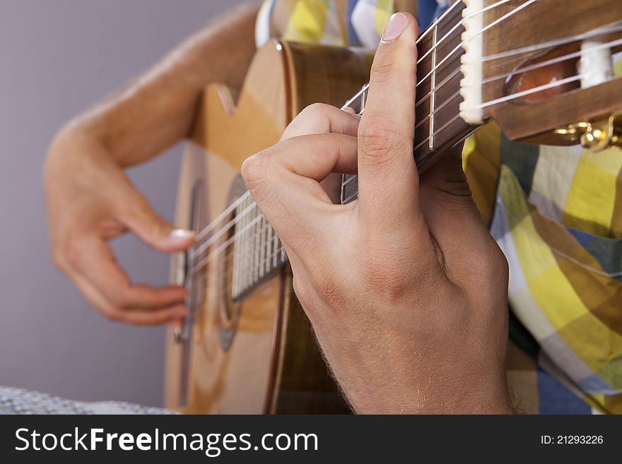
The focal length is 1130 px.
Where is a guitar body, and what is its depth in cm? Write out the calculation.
Position in the image: (270, 315)
Opposite edges: (233, 411), (270, 44)
Apparent size = √((270 - 233)² + (411 - 44)²) = 369 px
Real size ≈ 26.0 cm
Depth = focal length × real size / apparent size = 1130 × 26.0 / 369 = 79.6 cm
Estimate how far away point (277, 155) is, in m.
0.570
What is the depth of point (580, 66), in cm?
48.3
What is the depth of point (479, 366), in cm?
56.7
